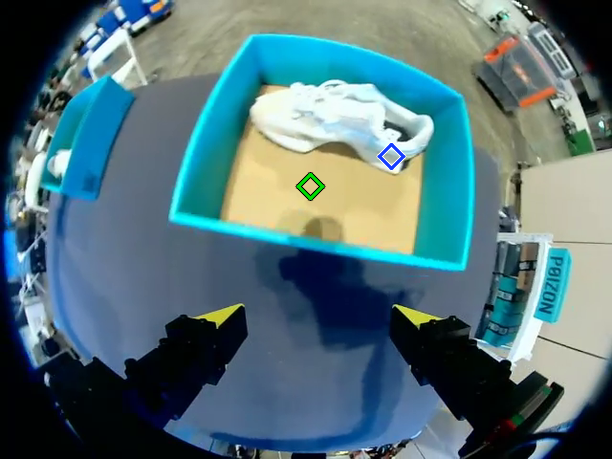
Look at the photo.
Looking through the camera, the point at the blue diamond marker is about 29.5 centimeters away.
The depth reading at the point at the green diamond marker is 32.7 centimeters.
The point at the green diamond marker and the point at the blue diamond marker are 14.4 centimeters apart.
